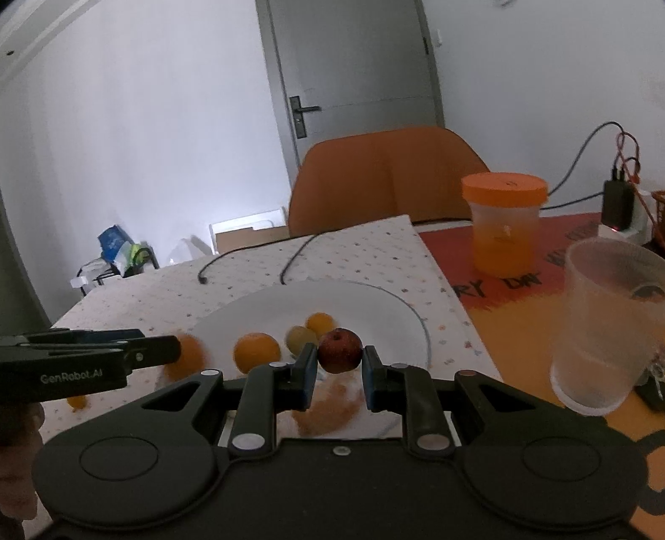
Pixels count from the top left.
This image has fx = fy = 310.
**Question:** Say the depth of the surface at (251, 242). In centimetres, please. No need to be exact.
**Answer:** roughly 171 centimetres

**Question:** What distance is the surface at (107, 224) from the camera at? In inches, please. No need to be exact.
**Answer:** roughly 68 inches

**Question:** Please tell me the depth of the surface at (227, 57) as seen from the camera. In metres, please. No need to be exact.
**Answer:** roughly 1.36 metres

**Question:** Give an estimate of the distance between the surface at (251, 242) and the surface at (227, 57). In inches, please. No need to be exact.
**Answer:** roughly 42 inches

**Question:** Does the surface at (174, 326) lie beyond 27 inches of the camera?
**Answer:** no

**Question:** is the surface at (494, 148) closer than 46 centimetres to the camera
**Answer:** no

